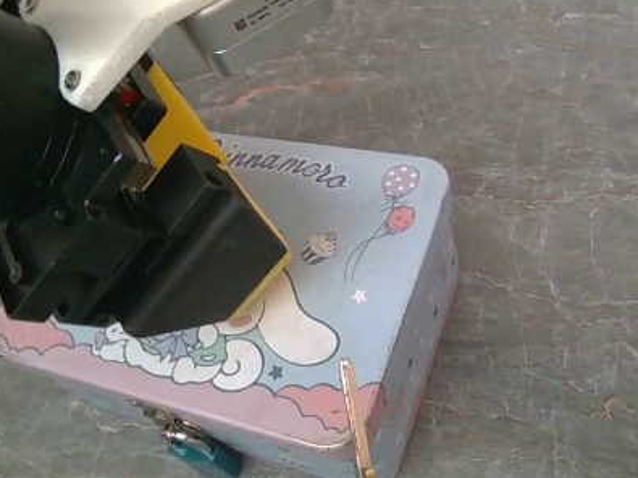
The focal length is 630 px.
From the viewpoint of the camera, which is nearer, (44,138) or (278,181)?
(44,138)

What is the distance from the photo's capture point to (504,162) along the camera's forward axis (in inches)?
13.76

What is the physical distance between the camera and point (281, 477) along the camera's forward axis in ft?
0.92

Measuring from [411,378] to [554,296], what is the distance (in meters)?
0.09

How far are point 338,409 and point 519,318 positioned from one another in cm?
12.2

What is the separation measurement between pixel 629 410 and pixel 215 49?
21.6 cm

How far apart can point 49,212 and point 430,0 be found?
1.136ft

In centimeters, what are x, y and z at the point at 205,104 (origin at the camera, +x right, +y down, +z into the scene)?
(-7.6, -9.1, 44.9)

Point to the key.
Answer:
[360, 427]

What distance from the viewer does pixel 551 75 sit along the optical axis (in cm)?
37.8

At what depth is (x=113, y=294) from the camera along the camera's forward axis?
202 mm

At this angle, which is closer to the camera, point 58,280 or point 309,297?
point 58,280

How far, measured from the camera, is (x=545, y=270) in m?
0.30

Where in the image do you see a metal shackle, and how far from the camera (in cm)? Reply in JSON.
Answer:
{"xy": [202, 454], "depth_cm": 26.6}

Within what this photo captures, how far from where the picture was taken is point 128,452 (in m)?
0.31

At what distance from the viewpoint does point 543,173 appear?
0.34 metres

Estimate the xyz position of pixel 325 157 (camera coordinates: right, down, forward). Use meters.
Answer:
(0.003, -0.035, 0.281)

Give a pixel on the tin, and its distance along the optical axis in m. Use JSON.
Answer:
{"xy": [399, 267], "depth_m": 0.238}

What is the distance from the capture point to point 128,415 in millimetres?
322
